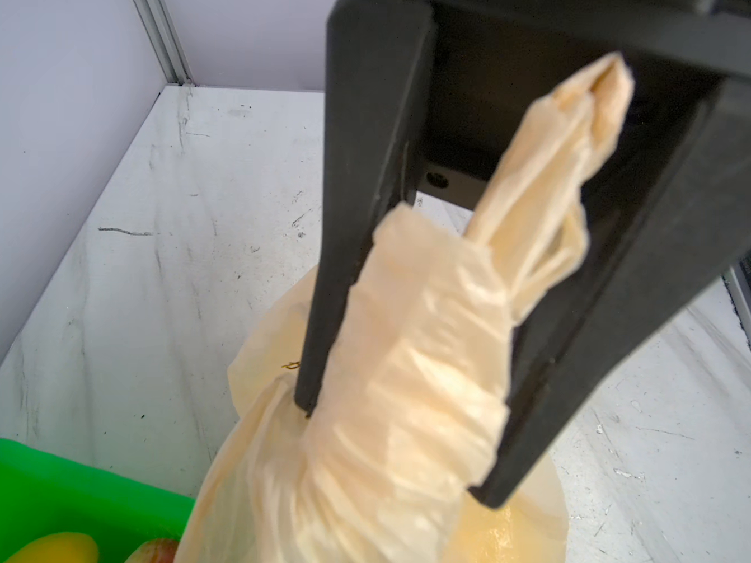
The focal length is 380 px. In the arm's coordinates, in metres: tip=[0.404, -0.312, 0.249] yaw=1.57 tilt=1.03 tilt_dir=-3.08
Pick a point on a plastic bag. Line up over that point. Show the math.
Plastic bag: pixel (333, 498)
Spot straight below the gripper: (363, 549)
Offset right in the picture ≈ 0.005 m (as if seen from straight overhead; perspective puts the point's pixel left of the landing spot)
Offset up in the picture ≈ 0.001 m
Picture right, in the arm's axes = (cos(yaw), sin(yaw)) = (cos(1.57), sin(1.57)) = (0.001, 1.000)
Picture up, in the arm's axes = (-sin(yaw), cos(yaw)) = (-1.000, 0.001)
Move = offset right × picture right + offset up × picture up = 0.005 × (0.001, 1.000) + 0.001 × (-1.000, 0.001) = (-0.001, 0.005) m
New position = tip + move = (0.404, -0.312) + (-0.001, 0.005) = (0.403, -0.307) m
Distance to move = √((-0.001)² + 0.005²) = 0.005 m
Lined up before the move (within 0.02 m)? 0.005 < 0.02, so yes
